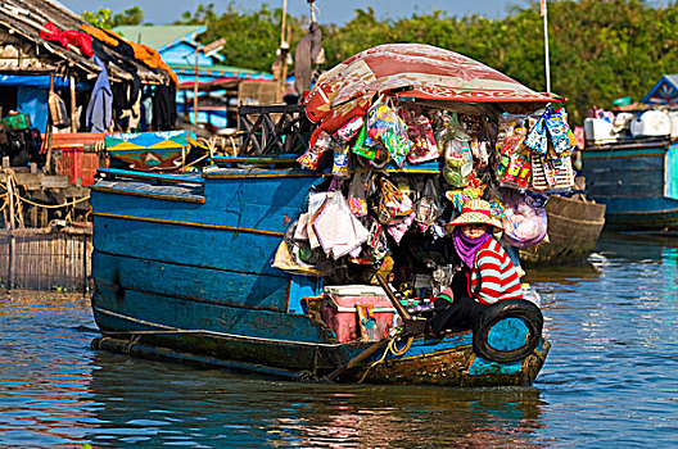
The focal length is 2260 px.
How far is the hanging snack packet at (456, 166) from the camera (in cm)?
1663.3
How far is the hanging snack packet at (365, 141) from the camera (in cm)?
1609.4
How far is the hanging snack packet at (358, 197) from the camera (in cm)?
1679.7
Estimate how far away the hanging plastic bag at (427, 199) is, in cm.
1717.2
